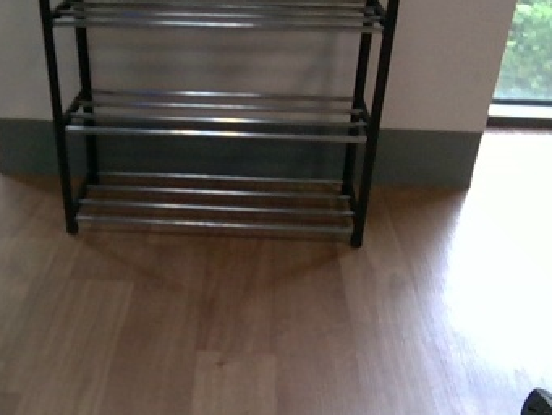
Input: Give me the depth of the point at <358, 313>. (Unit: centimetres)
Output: 96cm
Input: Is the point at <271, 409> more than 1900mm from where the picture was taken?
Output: no
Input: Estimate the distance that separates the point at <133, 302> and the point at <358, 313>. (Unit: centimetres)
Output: 33cm
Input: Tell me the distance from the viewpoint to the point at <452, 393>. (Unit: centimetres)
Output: 82cm
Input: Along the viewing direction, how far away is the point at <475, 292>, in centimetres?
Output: 102cm
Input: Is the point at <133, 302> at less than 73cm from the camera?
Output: no
